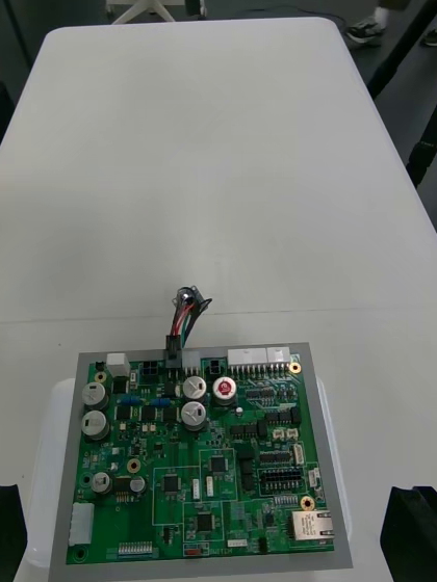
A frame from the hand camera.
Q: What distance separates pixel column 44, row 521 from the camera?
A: About 39.7 cm.
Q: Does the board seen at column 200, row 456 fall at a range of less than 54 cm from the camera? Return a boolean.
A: True
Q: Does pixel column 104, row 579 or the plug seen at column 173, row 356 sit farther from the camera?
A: The plug seen at column 173, row 356.
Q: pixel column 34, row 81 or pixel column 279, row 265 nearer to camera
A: Pixel column 279, row 265.
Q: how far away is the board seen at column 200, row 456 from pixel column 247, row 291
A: About 30.5 cm.
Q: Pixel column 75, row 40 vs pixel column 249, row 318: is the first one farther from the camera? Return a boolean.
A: True
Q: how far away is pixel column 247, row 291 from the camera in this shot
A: About 56.8 cm.
